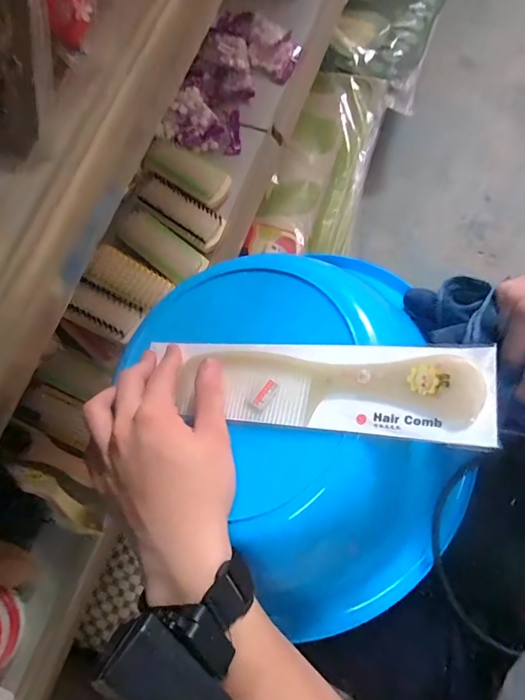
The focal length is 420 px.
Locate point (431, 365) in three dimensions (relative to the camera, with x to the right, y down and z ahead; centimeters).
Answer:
(10.5, 1.0, 26.2)

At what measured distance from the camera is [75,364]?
525mm

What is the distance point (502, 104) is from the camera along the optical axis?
120.2 cm

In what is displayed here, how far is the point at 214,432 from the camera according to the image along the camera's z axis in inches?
11.10

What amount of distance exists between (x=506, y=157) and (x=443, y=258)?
1.151 feet

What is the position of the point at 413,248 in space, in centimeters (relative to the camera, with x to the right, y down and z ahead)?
(41.1, -27.5, 114.3)

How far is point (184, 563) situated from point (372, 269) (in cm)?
31.9

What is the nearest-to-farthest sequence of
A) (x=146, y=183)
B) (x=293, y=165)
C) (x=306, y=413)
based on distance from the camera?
1. (x=306, y=413)
2. (x=146, y=183)
3. (x=293, y=165)

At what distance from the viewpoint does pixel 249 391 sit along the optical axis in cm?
30.4

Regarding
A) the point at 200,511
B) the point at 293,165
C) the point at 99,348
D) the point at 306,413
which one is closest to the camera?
the point at 200,511

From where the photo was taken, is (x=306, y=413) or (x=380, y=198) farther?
(x=380, y=198)

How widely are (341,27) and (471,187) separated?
53.2cm

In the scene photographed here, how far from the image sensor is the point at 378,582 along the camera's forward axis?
318mm

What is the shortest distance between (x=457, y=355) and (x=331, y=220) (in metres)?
0.757

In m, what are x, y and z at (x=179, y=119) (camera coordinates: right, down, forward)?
(-0.121, -0.338, 0.616)

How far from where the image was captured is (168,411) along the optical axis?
28.0 cm

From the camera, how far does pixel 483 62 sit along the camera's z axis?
47.36 inches

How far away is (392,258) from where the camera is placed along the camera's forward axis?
1.138 metres

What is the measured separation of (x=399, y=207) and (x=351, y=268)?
827 mm

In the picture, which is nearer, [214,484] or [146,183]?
[214,484]

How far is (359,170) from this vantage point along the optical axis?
96.2 centimetres

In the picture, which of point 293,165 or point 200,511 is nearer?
point 200,511

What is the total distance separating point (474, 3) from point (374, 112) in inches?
31.50
